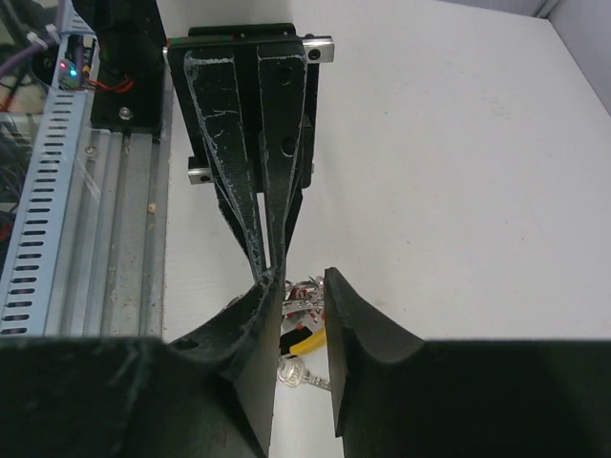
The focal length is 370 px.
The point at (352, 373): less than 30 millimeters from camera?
No

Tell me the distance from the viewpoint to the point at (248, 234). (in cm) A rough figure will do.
19 centimeters or so.

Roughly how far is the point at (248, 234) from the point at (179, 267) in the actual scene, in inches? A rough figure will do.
About 7 inches.

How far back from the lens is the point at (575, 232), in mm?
The depth is 476 millimeters.

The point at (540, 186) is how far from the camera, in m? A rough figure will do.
Roughly 0.50 meters.

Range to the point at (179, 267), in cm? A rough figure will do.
The camera is 34 centimeters from the point at (179, 267).

